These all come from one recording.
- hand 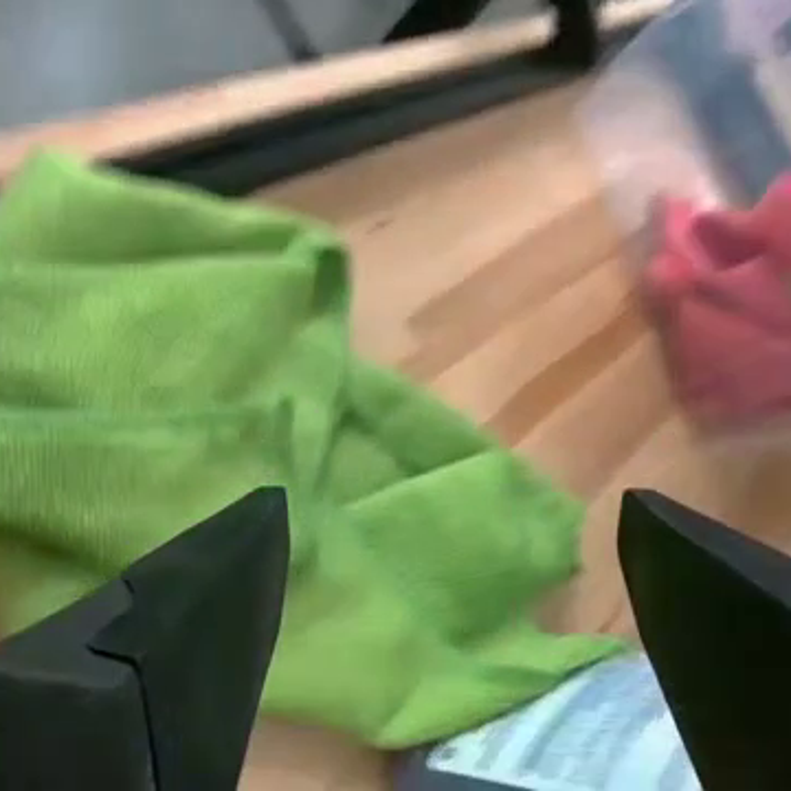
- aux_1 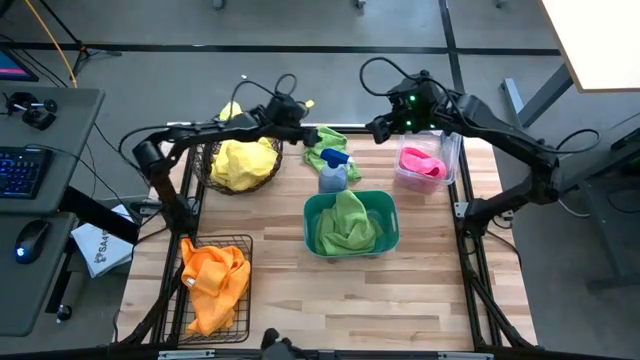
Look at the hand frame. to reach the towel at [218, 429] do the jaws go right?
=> no
